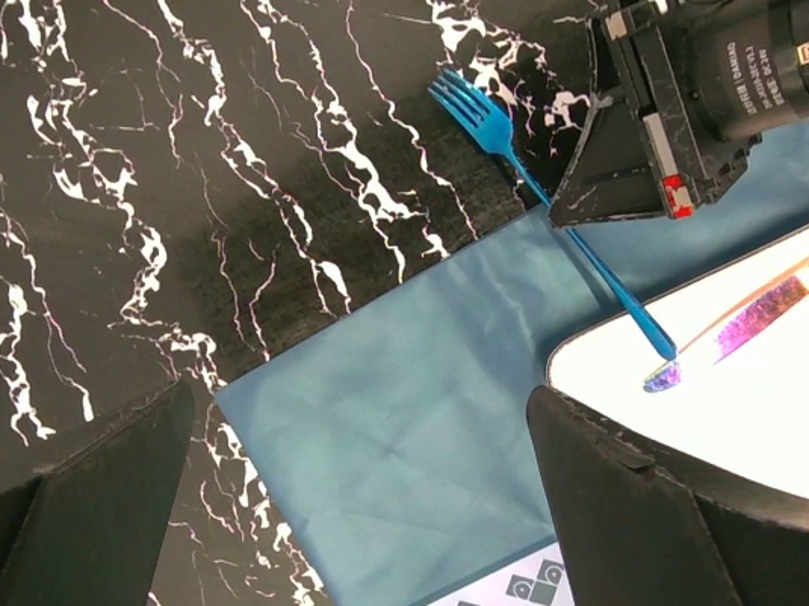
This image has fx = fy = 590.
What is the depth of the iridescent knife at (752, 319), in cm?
36.1
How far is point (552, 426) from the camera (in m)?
0.135
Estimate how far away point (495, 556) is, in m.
0.390
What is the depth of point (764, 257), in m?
0.342
